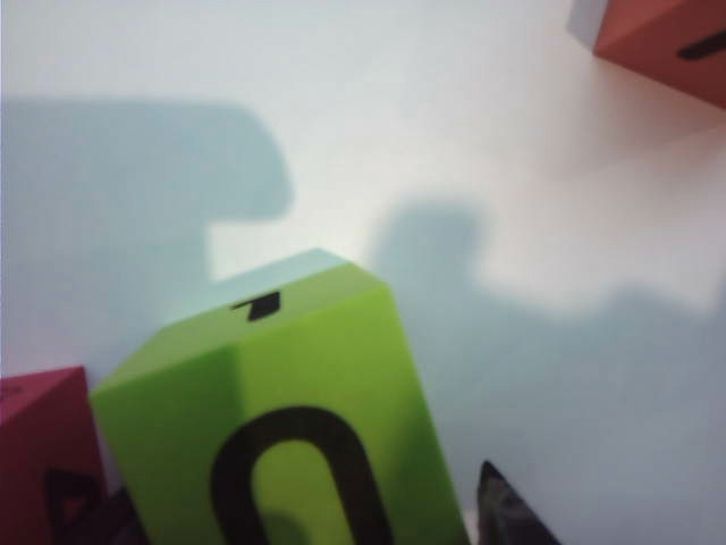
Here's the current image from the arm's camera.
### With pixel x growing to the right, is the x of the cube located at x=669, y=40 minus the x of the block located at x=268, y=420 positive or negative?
positive

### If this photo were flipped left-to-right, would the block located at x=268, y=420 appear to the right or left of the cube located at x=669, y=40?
right

